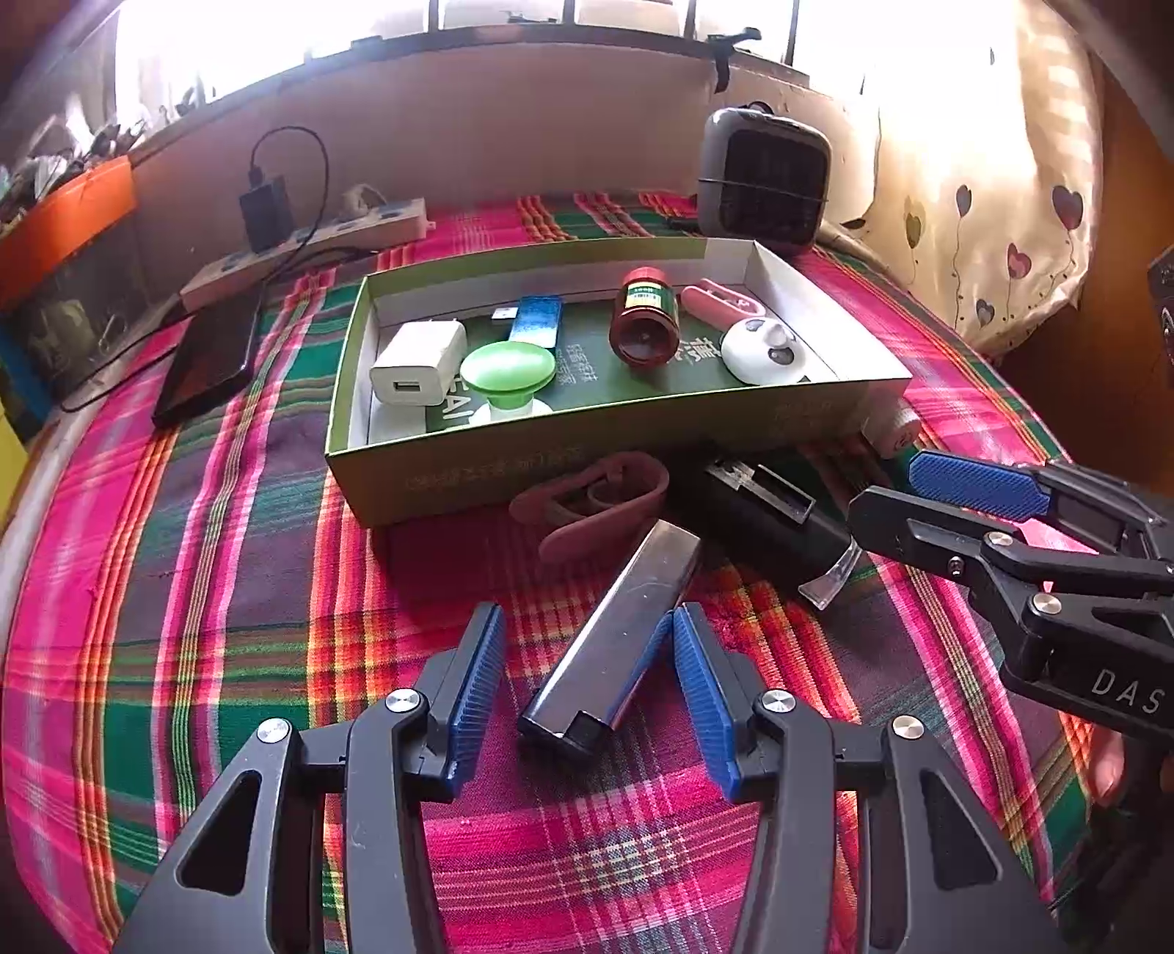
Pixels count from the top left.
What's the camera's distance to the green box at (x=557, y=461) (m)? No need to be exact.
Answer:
about 0.14 meters
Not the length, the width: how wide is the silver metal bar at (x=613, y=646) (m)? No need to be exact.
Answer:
about 0.02 meters
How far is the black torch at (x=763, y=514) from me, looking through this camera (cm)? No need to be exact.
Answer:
about 13 centimeters
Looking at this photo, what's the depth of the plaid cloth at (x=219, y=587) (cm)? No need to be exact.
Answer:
about 13 centimeters
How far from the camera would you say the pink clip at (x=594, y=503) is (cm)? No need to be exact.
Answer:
about 14 centimeters
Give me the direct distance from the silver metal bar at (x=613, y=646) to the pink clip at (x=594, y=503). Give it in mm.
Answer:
about 48 millimeters
